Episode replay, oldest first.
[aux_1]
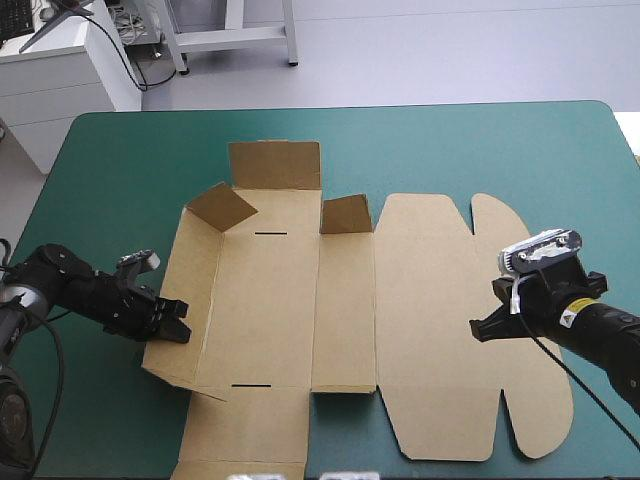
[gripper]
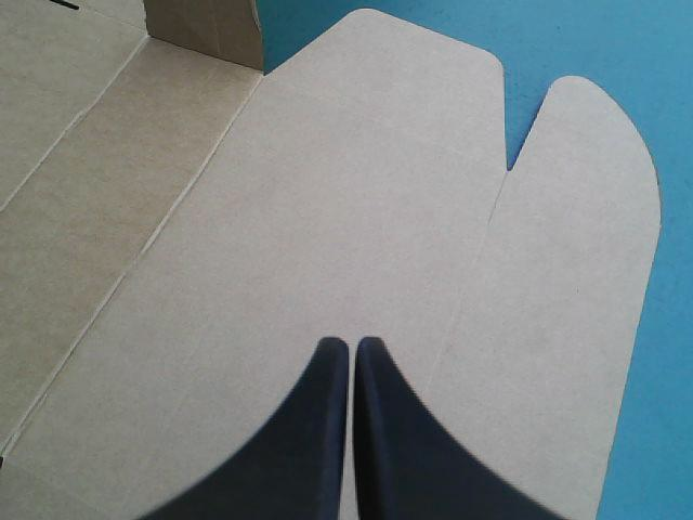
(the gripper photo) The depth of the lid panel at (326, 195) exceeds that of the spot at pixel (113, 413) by 0.063m.
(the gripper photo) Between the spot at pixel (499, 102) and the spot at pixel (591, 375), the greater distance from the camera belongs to the spot at pixel (499, 102).
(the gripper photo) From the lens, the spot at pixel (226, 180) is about 0.349m away.
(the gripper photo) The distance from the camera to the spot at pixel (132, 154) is 0.354m.
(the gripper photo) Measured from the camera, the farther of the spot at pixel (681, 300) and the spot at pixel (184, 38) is the spot at pixel (184, 38).
